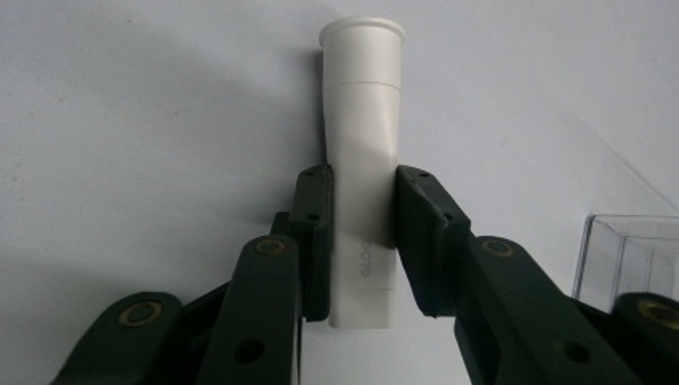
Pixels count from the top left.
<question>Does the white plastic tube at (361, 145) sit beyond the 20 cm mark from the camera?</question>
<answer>No</answer>
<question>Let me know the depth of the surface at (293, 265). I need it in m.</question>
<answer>Looks like 0.067 m.</answer>
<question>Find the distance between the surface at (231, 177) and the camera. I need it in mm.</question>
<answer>105 mm or so.</answer>
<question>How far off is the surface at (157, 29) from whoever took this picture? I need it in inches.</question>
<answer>Close to 3.8 in.</answer>
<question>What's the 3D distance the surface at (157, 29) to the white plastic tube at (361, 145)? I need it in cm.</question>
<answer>Around 6.6 cm, point to point.</answer>
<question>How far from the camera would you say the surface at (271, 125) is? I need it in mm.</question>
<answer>Around 111 mm.</answer>
